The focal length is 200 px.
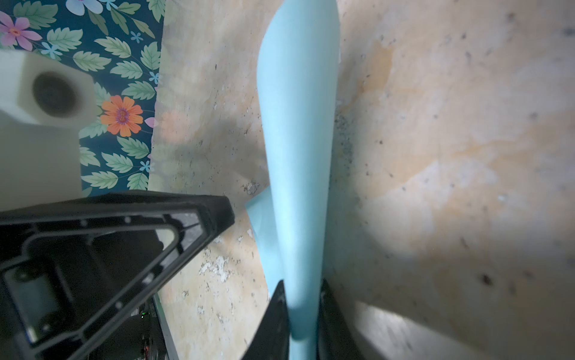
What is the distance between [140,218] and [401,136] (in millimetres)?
110

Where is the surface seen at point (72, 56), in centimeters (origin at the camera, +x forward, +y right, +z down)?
(51.2, -56.9, -28.2)

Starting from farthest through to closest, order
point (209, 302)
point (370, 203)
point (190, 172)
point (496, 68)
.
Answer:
1. point (190, 172)
2. point (209, 302)
3. point (370, 203)
4. point (496, 68)

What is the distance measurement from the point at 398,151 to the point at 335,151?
27 mm

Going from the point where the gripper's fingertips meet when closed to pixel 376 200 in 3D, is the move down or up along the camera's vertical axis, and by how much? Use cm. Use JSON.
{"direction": "up", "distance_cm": 4.2}

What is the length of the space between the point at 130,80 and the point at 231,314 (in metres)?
0.706

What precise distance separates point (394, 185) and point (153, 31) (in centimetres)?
81.9

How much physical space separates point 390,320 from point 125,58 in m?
0.808

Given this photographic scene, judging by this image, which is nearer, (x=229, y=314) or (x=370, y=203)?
(x=370, y=203)

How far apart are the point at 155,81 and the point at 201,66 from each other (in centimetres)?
51.0

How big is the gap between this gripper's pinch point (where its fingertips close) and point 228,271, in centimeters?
9.1

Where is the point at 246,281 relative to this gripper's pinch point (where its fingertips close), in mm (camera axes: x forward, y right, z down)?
(47, -35, 19)

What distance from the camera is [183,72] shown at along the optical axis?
1.039 ft

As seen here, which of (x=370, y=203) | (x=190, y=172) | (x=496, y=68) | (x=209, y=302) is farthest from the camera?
(x=190, y=172)

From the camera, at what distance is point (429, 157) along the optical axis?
2.57 inches

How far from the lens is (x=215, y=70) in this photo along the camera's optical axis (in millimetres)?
211

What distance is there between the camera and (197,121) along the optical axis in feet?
0.789

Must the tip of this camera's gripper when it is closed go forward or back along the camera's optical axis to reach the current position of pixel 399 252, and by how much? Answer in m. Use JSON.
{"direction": "back", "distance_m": 0.025}

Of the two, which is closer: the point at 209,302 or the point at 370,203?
the point at 370,203

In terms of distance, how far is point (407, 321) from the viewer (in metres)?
0.067

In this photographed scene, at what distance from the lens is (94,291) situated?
0.090 metres

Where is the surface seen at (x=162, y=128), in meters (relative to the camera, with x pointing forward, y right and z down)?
(0.432, -0.286, -0.095)

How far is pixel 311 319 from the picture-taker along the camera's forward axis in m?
0.072

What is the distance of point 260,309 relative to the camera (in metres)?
0.128

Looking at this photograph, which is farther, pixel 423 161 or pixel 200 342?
pixel 200 342

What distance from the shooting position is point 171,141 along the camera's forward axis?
1.162 feet

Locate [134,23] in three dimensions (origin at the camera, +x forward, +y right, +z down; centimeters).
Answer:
(57.9, -46.5, -40.9)
